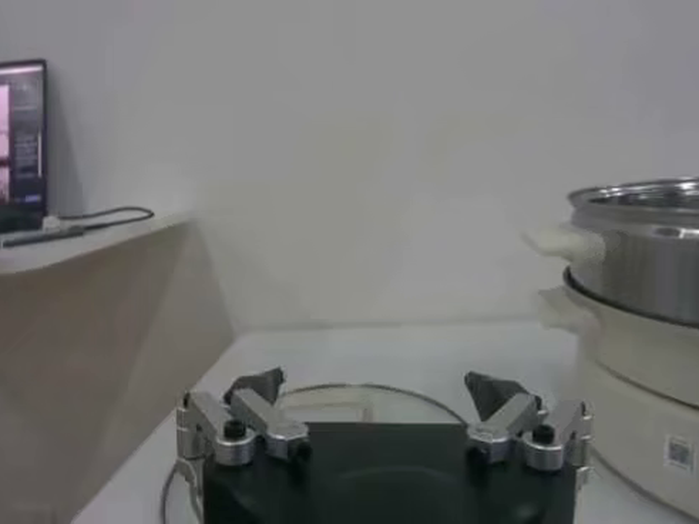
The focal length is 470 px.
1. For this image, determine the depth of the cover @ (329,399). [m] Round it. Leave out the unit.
0.55
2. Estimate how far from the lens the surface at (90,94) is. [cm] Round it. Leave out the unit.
75
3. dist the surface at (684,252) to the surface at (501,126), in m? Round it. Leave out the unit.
0.44
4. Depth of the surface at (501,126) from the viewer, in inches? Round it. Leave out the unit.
27
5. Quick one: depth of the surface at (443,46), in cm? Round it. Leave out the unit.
66
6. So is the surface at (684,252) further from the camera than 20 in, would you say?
nope
